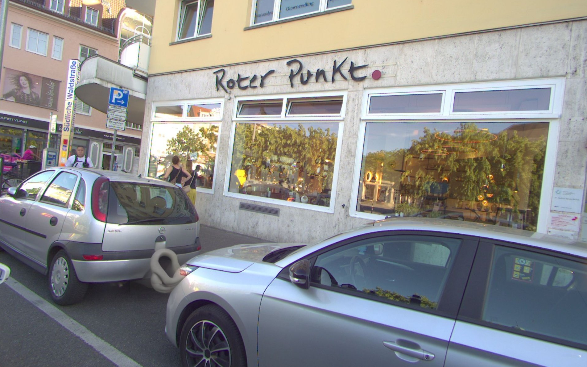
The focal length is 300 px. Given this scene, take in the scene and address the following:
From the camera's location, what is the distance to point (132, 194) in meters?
3.62

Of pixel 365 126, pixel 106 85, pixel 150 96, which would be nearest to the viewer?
pixel 365 126

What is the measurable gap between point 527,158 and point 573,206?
4.49m

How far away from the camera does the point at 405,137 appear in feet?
36.7

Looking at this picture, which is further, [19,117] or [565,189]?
[19,117]

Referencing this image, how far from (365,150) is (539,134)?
4.08m

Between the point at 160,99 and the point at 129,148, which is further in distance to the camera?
the point at 129,148

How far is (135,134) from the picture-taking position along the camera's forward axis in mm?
25950

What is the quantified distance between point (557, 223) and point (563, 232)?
0.48ft

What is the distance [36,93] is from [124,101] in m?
20.5

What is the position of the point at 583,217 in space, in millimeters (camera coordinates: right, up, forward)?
(4353, -493, 4526)

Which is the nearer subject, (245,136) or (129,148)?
(245,136)

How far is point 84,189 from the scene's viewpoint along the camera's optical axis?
3.42 meters

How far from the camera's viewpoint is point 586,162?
4.53 meters

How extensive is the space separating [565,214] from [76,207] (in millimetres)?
6683

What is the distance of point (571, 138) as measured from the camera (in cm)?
465

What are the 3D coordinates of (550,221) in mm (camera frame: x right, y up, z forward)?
(4042, -575, 4737)

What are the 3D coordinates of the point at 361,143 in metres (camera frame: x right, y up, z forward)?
(1.44, 0.82, 6.40)

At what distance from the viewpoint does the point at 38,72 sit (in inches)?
867

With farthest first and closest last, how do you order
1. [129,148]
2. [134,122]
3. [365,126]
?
[129,148], [134,122], [365,126]

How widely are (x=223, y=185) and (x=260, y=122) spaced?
76.9 inches

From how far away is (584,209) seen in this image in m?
4.53

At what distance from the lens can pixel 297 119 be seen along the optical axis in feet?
23.6
